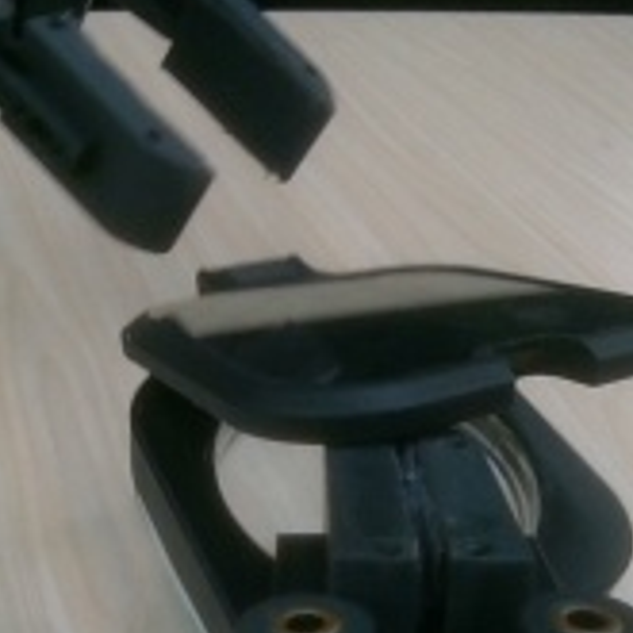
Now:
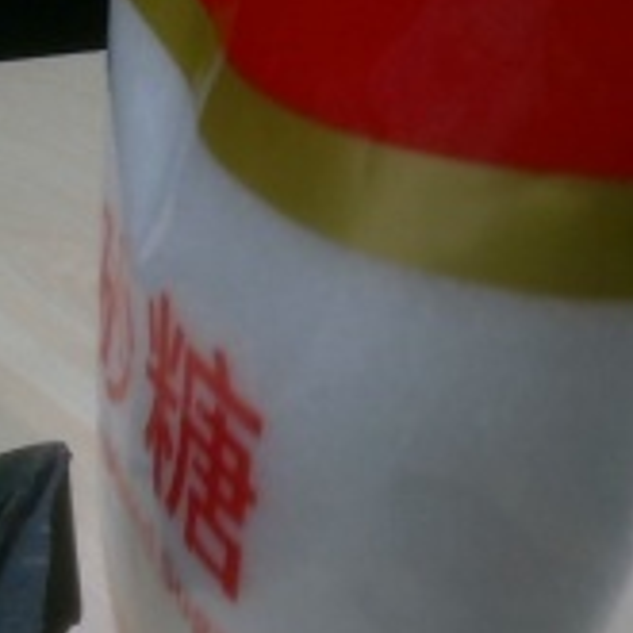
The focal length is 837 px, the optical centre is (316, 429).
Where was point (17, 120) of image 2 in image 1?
[506, 118]
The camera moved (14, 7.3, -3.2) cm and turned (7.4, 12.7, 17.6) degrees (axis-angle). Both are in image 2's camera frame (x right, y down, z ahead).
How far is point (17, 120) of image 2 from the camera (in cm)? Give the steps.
In image 1: (506, 118)
Lens distortion: small
Corrected for the turn = (506, 118) rotated by (-7.4, -12.7, -17.6) degrees = (235, 225)
Shift in x = 235 - 17 = 218 px
Pixels from centre = 235 - 316 = -81 px
Depth = (focal length * move right - pixels from centre * move ahead) / shift = (837 * 14 - (-81) * (-3.2)) / 218 = (11718 - 259.2) / 218 = 11458.8 / 218 = 52.6 cm
